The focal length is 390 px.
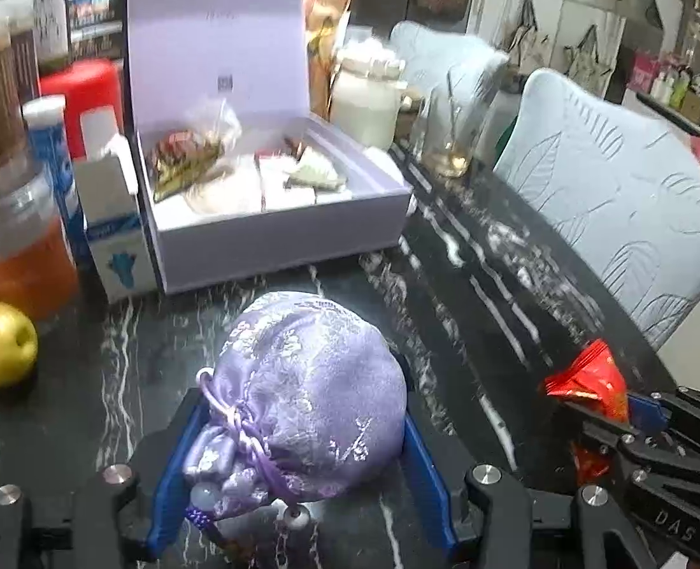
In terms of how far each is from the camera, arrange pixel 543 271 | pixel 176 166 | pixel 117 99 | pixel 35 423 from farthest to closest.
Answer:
pixel 543 271
pixel 176 166
pixel 117 99
pixel 35 423

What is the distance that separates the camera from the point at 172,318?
0.26m

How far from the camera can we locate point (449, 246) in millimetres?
395

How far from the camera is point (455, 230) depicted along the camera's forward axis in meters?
0.42

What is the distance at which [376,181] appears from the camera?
0.39m

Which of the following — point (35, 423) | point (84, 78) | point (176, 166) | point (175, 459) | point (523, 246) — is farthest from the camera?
point (523, 246)

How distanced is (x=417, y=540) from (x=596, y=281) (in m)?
0.38

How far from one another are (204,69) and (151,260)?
0.26 m

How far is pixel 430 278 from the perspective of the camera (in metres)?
0.35

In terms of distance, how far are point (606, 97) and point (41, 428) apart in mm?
3036

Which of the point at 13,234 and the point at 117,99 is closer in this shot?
the point at 13,234

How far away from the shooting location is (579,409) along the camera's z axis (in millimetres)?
168

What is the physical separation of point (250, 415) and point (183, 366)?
16.8 centimetres

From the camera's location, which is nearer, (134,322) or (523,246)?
(134,322)

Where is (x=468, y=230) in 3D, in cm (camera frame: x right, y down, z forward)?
(13.6, -6.1, 42.9)

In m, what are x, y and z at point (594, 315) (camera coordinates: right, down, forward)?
(0.264, 0.031, 0.360)

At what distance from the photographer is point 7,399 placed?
17.4 centimetres

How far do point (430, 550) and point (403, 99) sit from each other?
53.4cm

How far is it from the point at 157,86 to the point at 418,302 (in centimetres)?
36.3

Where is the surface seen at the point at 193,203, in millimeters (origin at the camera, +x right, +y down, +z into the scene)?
(-152, -81, 358)

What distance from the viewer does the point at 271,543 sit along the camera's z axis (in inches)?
6.39

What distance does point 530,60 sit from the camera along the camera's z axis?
1791 millimetres

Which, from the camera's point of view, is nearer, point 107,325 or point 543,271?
point 107,325
